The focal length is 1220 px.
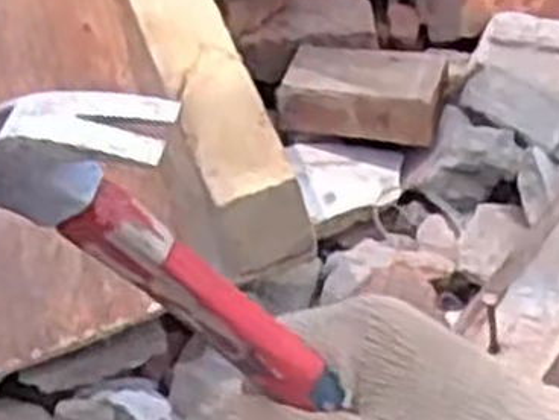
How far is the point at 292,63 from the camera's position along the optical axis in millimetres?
761

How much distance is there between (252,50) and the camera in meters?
0.785

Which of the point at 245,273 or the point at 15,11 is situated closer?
the point at 245,273

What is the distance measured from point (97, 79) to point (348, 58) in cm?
17.3

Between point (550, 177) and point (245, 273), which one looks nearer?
point (245, 273)

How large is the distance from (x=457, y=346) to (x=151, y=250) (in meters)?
0.118

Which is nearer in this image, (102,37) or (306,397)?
(306,397)

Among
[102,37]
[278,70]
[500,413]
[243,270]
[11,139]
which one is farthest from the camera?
[278,70]

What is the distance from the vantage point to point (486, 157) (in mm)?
736

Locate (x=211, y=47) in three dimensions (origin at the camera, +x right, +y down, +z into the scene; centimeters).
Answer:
(-3.3, -8.0, 59.8)

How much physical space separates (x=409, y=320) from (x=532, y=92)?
0.356 meters

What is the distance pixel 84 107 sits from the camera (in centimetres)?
35.1

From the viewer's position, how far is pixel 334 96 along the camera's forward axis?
2.437 feet

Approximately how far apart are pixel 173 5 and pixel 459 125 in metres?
0.216

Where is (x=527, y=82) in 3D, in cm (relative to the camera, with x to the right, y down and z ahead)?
(15.3, -7.8, 75.7)

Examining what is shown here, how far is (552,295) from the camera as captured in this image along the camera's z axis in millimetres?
623

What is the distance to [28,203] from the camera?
1.229 feet

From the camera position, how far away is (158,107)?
35.1cm

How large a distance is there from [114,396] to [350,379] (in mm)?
226

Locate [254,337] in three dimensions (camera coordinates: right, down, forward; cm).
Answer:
(-0.8, 4.2, 40.9)

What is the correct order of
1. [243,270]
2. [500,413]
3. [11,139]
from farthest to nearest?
1. [243,270]
2. [500,413]
3. [11,139]

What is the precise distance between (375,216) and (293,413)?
1.095 feet

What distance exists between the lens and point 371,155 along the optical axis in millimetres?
767
